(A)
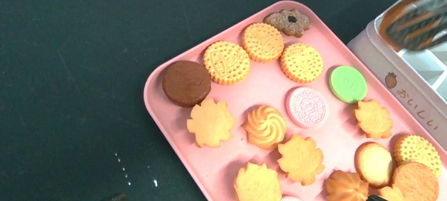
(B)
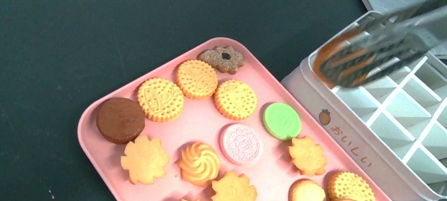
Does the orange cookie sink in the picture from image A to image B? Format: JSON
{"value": "yes"}
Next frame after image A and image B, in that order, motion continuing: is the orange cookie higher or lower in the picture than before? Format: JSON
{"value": "lower"}
